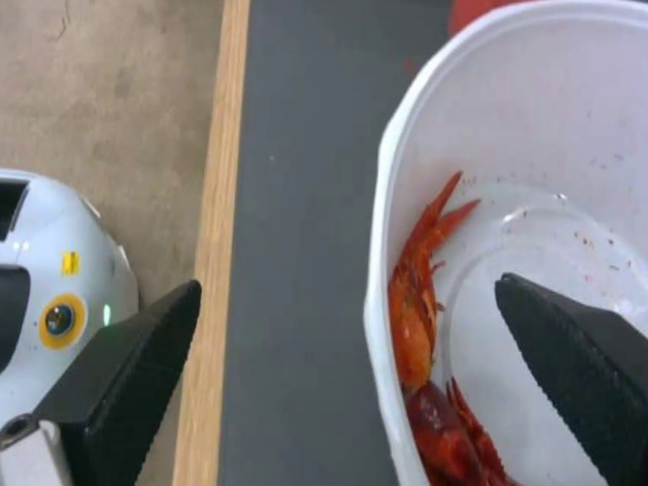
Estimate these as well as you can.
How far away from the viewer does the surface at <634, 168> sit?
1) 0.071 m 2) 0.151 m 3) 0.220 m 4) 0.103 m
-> 3) 0.220 m
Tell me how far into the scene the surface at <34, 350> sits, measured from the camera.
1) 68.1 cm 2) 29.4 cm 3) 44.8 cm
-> 1) 68.1 cm
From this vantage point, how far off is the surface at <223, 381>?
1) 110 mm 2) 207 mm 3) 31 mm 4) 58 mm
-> 2) 207 mm
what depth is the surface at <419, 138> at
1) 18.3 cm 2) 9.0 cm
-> 1) 18.3 cm
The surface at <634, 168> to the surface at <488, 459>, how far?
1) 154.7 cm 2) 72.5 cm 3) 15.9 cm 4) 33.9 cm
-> 3) 15.9 cm
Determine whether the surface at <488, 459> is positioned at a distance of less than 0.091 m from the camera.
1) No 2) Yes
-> 1) No
